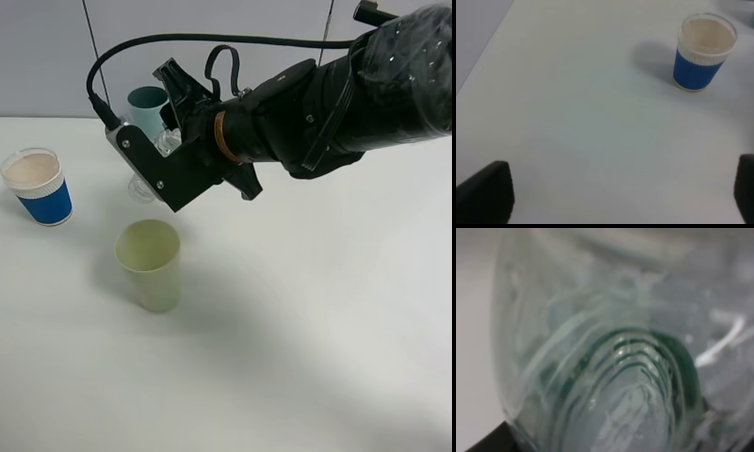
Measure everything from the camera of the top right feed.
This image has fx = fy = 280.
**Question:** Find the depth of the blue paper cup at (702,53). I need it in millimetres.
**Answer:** 347

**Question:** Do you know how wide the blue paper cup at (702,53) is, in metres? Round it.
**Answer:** 0.07

